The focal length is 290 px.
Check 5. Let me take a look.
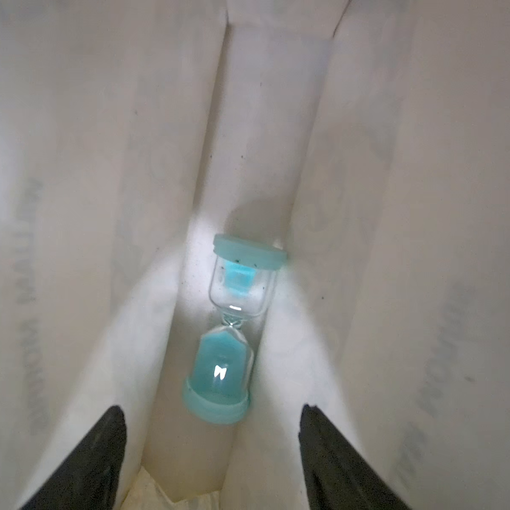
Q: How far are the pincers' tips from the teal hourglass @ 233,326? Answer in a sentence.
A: I'd put it at 9.8 centimeters.
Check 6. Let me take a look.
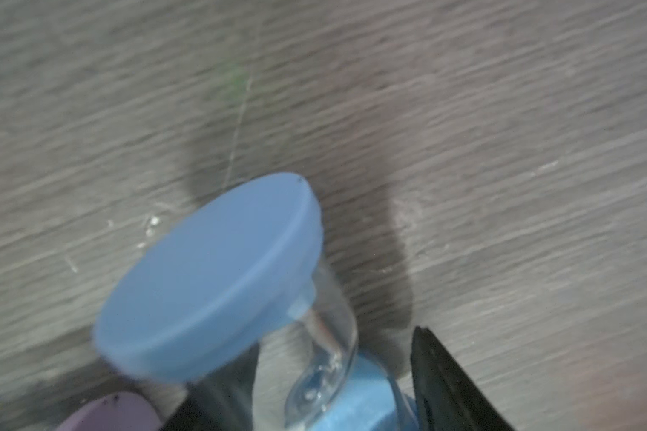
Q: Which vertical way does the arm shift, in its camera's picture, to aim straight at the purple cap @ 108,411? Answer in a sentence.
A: Camera frame says down.
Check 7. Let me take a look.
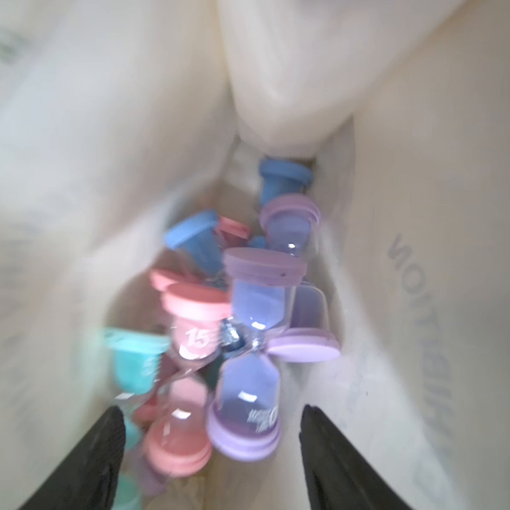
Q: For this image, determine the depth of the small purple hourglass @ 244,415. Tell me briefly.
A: Estimated at 15.8 centimeters.
